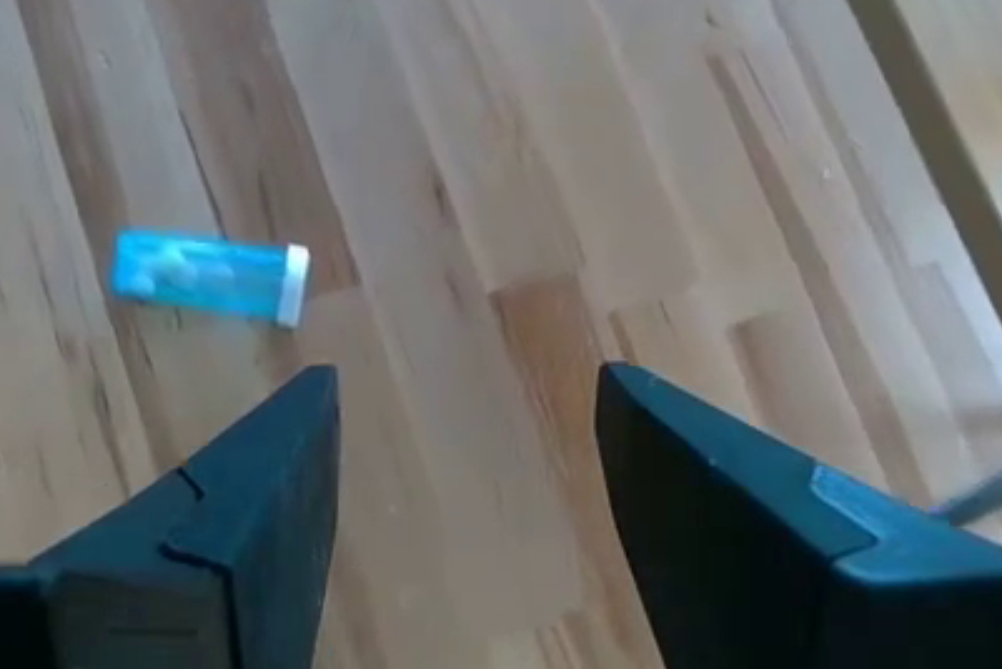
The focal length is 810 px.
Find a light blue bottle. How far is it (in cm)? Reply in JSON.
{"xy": [209, 274], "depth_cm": 27.3}
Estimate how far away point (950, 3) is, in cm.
19.5
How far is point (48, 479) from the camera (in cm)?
26.2
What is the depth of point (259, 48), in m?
0.31
